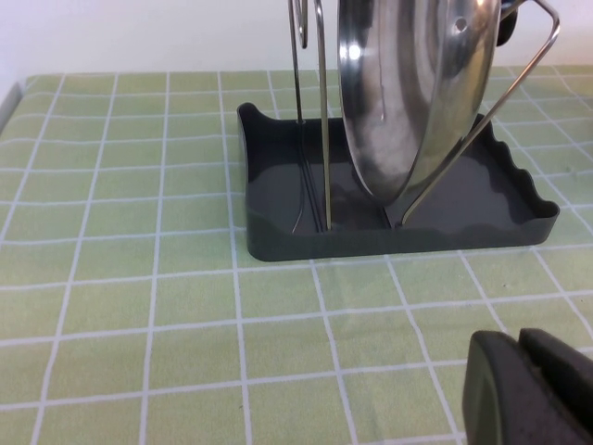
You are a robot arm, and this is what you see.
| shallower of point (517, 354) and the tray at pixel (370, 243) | Point (517, 354). |
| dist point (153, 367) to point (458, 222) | 23.5 centimeters. |
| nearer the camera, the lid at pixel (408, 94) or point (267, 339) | Point (267, 339). |
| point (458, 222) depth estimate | 40.7 centimeters. |
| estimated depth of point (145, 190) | 42.4 centimeters. |
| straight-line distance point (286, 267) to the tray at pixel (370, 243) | 5.7 centimeters. |
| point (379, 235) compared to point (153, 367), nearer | Point (153, 367). |
